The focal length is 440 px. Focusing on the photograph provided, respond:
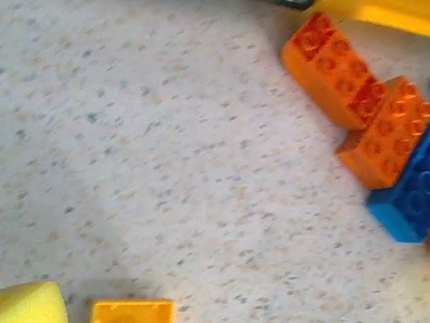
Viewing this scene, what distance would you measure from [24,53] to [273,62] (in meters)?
0.12

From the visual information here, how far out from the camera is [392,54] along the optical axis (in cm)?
27.2

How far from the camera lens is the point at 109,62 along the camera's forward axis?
201 millimetres

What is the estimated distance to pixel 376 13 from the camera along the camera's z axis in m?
0.23

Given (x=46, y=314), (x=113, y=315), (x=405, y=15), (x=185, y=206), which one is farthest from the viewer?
(x=405, y=15)

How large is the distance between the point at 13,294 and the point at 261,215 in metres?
0.14

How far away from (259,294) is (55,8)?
16.0 centimetres

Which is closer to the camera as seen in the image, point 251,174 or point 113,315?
point 113,315

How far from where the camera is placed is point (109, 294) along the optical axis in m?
0.19

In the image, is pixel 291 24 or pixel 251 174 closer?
pixel 251 174

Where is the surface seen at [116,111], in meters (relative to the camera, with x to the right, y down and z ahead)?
(-0.043, -0.022, 0.199)

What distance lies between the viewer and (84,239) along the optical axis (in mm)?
187

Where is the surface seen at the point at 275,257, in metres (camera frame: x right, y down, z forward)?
(0.031, 0.048, 0.219)

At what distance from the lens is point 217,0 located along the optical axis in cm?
22.6

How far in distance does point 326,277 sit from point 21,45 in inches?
7.15

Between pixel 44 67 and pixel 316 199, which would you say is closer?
pixel 44 67

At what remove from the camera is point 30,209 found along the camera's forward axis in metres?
0.18

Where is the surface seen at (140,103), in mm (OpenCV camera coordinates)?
(-34, -27, 204)

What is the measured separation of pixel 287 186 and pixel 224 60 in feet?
0.24

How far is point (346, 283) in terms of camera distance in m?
0.23

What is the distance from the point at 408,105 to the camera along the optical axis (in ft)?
0.80

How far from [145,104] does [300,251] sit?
10.8 centimetres

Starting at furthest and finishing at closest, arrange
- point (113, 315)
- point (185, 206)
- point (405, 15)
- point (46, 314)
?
point (405, 15)
point (185, 206)
point (113, 315)
point (46, 314)
